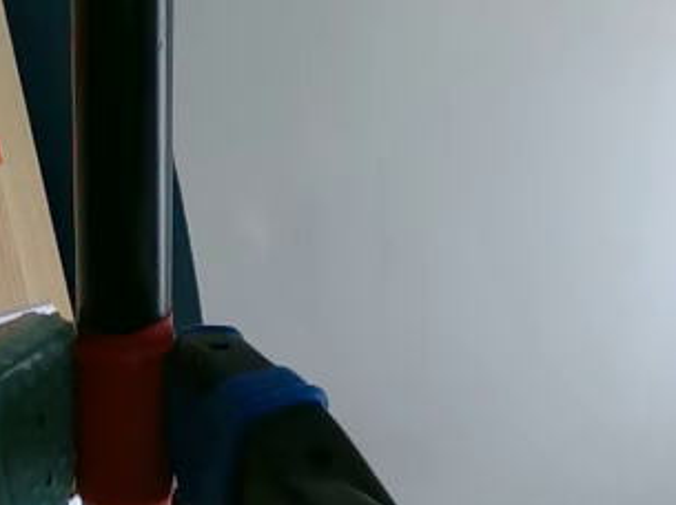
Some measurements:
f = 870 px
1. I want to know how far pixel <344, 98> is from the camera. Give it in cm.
149.8
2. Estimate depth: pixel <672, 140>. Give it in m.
1.608
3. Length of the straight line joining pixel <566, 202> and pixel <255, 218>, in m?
0.569
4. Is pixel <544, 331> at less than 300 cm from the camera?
Yes
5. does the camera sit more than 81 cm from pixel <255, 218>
Yes
